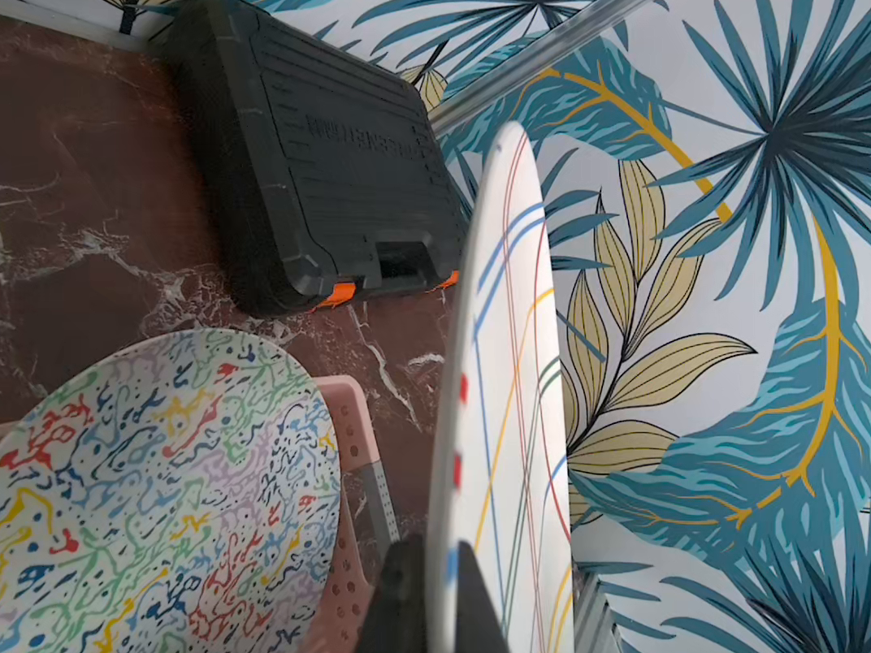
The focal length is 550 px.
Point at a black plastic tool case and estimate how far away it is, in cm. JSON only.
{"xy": [317, 151], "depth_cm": 52.1}
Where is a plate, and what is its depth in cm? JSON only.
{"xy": [116, 581], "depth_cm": 27.9}
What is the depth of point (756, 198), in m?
0.73
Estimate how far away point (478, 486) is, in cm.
10.7
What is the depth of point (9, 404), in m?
0.31
